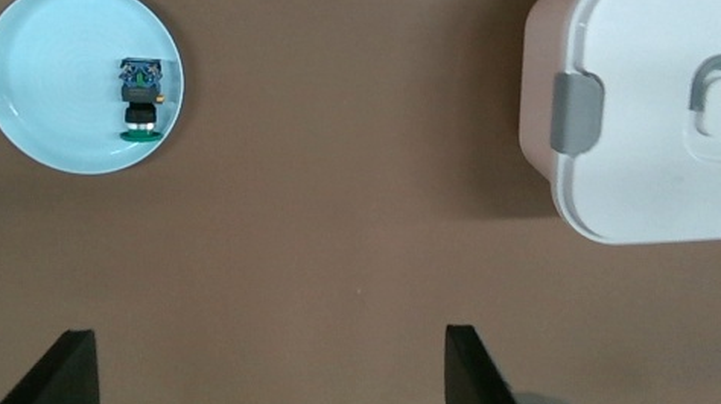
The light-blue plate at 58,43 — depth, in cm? ~55.9 cm
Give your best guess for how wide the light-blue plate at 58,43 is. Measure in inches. ~7.3 in
